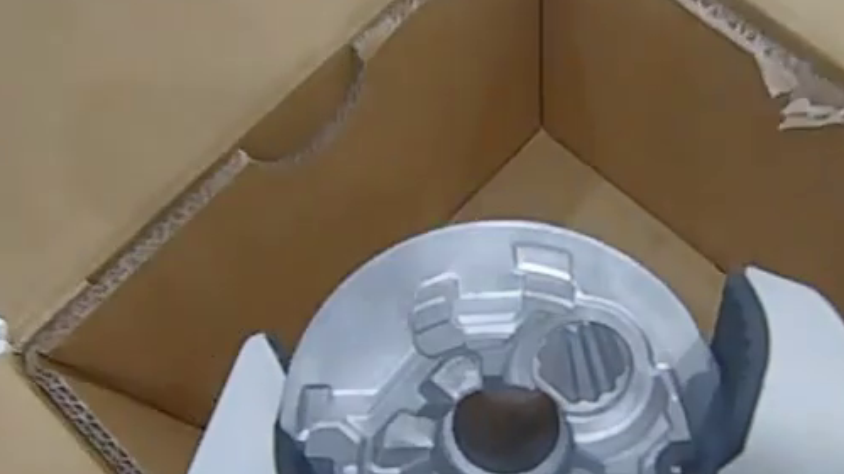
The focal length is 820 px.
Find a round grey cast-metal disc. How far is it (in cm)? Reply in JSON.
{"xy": [499, 396], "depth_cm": 10.5}
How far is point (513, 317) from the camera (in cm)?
10.1
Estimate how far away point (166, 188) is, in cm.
24.4
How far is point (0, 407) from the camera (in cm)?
22.0
